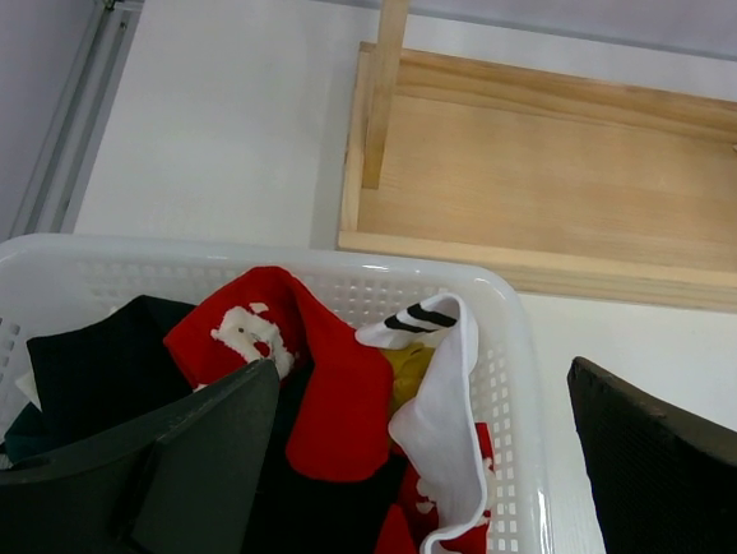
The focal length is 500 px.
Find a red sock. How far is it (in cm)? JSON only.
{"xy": [262, 315], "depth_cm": 32.1}
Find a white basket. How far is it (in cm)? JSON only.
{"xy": [60, 281], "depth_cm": 32.0}
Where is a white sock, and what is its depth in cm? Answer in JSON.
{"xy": [435, 430], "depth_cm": 30.5}
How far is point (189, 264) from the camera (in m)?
0.32
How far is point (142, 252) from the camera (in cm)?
31.6
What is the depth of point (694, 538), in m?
0.08
